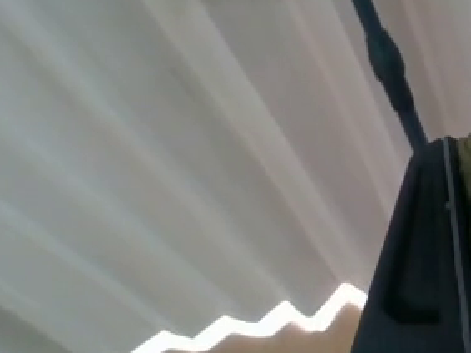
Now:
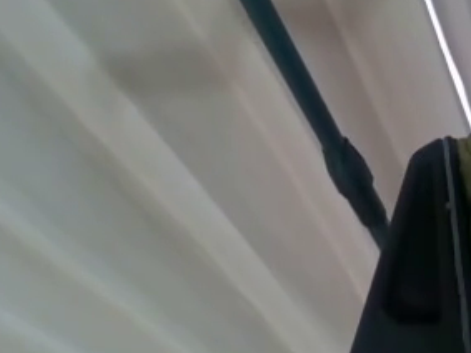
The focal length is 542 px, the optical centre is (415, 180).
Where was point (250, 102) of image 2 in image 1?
[301, 8]
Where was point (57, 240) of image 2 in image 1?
[127, 122]
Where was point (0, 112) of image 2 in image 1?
[90, 0]
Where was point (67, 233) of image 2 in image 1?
[136, 117]
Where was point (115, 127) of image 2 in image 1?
[183, 22]
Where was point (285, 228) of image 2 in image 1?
[322, 132]
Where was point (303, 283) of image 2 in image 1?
[335, 186]
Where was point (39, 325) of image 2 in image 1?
[106, 199]
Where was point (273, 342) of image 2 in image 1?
[304, 238]
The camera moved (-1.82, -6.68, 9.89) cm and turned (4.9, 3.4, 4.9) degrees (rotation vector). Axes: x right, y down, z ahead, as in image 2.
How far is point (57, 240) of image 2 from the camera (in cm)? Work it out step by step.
In image 1: (127, 122)
Lens distortion: small
With the camera's turn undone = (127, 122) rotated by (-4.9, -3.4, -4.9) degrees = (83, 194)
Parallax in y = 194 - 240 = -46 px
Pixels from centre = 194 - 180 = 14 px
Depth = (focal length * move down - pixels from centre * move ahead) / parallax = (542 * (-6.68) - 14 * 9.89) / (-46) = (-3620.56 - 138.46) / (-46) = -3759.02 / (-46) = 81.7 cm
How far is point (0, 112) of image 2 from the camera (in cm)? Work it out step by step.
In image 1: (90, 0)
Lens distortion: small
With the camera's turn undone = (90, 0) rotated by (-4.9, -3.4, -4.9) degrees = (40, 74)
Parallax in x = 40 - 0 = 40 px
Pixels from centre = 40 - 415 = -375 px
Depth = (focal length * move right - pixels from centre * move ahead) / parallax = (542 * (-1.82) - (-375) * 9.89) / 40 = (-986.44 - (-3708.75)) / 40 = 2722.31 / 40 = 68.1 cm
